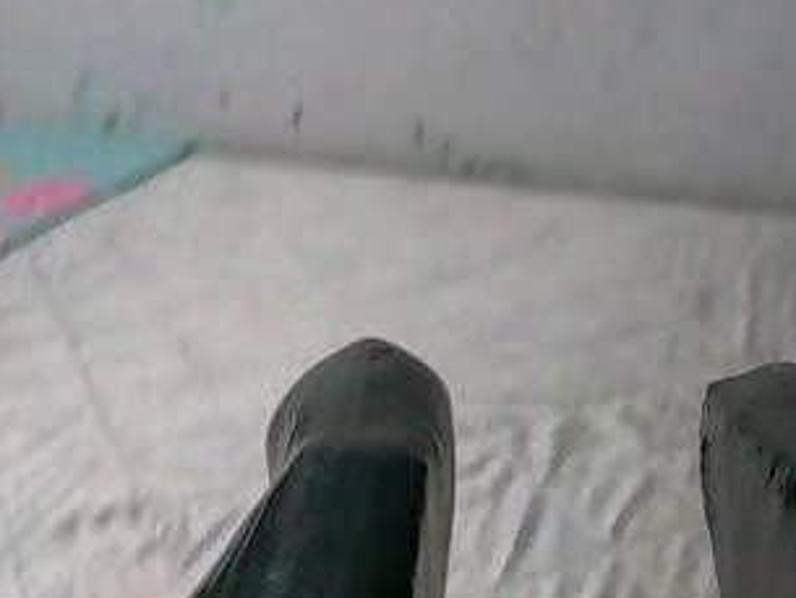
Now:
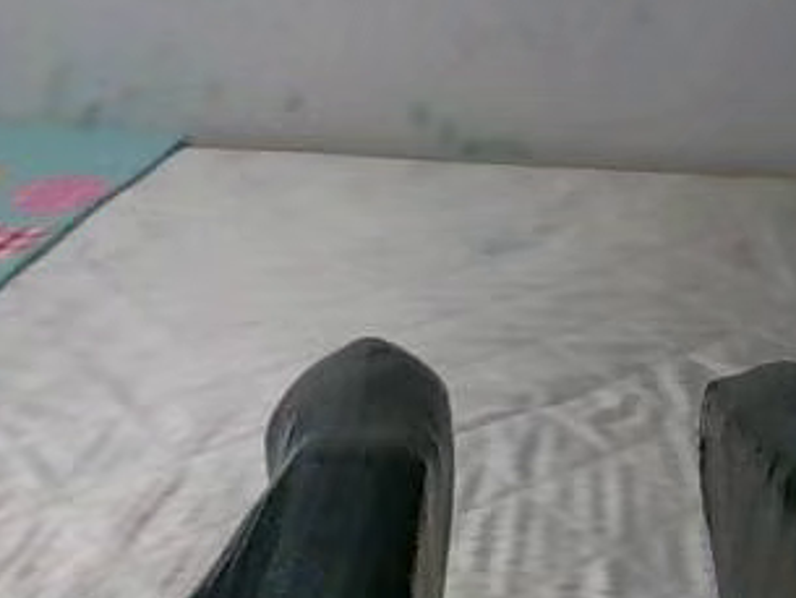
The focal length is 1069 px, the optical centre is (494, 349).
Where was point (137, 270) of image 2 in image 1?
[74, 279]
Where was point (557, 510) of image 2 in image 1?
hidden
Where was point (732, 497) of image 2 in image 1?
on the gripper
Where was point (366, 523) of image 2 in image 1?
on the gripper
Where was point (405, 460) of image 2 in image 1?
on the gripper
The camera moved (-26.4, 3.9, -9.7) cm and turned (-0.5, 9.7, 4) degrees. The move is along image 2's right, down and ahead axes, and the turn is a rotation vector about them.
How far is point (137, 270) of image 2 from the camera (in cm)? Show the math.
Same point in image 1: (74, 279)
Lens distortion: small
Without the rotation = (74, 279) rotated by (0.5, -9.7, -4) degrees = (-157, 302)
Disparity in x = -157 - 137 = -294 px
Pixels from centre = -157 - 494 = -651 px
Depth = (focal length · move right - pixels from centre · move ahead) / disparity = (1069 · (-26.4) - (-651) · (-9.7)) / (-294) = (-28221.6 - 6314.7) / (-294) = -34536.3 / (-294) = 117.5 cm
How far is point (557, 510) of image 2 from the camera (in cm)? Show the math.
Same point in image 1: hidden, so can't triangulate
Estimated depth ≈ 80.3 cm
